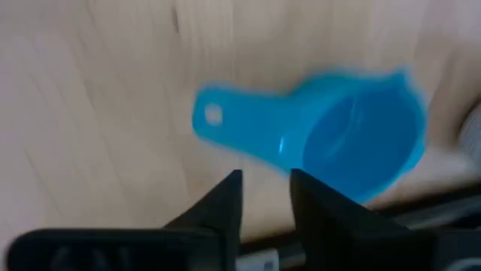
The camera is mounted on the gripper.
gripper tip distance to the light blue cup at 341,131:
0.10 m
